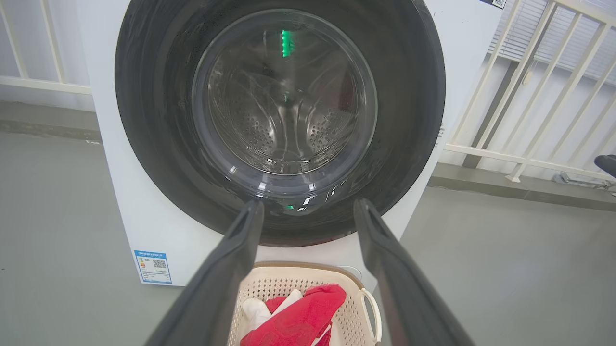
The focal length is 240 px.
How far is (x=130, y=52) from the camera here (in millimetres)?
292

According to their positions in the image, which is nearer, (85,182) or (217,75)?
(217,75)

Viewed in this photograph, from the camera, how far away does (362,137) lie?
414 mm

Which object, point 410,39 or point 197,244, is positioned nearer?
point 410,39

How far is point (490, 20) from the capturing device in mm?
338

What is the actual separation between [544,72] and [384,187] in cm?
140.5

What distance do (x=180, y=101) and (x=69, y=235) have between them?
0.648 metres

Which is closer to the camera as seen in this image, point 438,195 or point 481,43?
point 481,43

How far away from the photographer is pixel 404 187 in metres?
0.408

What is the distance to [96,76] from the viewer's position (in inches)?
13.00

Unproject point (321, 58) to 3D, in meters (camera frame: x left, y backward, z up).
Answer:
(-0.021, -0.366, 0.172)

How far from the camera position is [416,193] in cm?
47.1

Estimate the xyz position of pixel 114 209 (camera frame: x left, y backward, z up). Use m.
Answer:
(0.648, -0.762, -0.140)

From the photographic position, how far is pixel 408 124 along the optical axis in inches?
14.51

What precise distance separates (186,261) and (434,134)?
0.559 meters

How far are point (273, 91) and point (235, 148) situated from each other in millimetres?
129

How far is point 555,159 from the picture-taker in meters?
1.330

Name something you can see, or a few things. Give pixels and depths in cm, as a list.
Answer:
- door (278, 95): 41.4 cm
- white railing (529, 95): 121.7 cm
